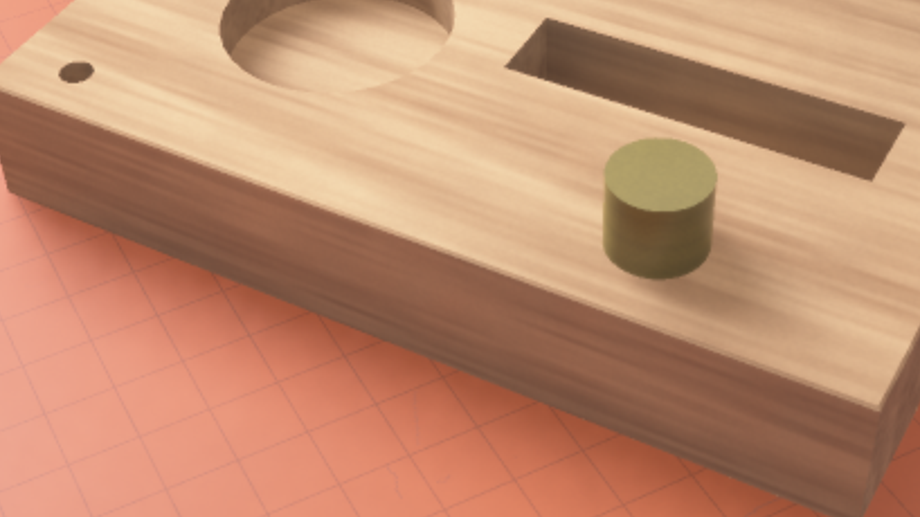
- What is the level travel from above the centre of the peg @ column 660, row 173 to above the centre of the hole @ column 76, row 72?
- About 0.108 m
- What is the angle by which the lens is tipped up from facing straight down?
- About 46 deg
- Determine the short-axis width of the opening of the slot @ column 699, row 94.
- About 0.016 m
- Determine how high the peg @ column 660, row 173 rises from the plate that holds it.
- About 0.014 m
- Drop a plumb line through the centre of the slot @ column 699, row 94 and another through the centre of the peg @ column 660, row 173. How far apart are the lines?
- About 0.037 m
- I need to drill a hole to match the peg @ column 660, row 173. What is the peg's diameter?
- About 0.017 m
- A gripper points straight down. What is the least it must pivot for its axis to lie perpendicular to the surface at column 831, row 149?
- About 90 deg
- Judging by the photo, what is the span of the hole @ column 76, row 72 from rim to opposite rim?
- About 0.006 m
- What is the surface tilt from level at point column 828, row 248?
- About 0 deg
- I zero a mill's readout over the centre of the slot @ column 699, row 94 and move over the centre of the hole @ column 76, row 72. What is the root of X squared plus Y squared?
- About 0.108 m
